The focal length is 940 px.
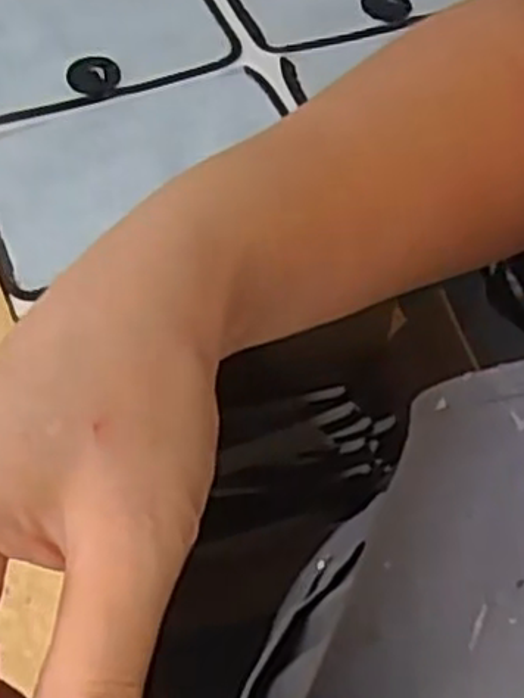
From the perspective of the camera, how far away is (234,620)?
0.503 meters

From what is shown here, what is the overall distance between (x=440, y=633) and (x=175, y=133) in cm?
48.3

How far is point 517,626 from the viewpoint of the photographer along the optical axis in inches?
7.10

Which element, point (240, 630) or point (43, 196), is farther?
point (43, 196)

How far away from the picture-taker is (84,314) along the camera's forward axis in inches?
7.74

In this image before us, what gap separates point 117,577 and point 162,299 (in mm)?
56

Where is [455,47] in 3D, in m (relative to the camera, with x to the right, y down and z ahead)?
(0.061, -0.096, 0.298)

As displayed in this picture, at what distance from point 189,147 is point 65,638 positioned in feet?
1.580

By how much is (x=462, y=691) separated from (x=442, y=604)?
0.77 inches

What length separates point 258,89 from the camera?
25.49 inches

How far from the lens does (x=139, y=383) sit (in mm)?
191

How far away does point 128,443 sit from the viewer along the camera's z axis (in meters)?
0.186

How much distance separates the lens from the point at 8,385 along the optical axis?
188 millimetres

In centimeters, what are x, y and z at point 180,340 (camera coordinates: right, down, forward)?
(-1.7, -0.2, 19.9)

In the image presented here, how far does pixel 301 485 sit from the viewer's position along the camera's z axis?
52.1 cm

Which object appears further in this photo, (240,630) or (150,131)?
(150,131)

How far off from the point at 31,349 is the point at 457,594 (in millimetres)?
97

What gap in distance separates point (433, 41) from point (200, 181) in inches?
4.47

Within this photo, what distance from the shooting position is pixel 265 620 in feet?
1.658

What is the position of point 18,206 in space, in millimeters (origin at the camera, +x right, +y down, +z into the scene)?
(-155, -90, 582)
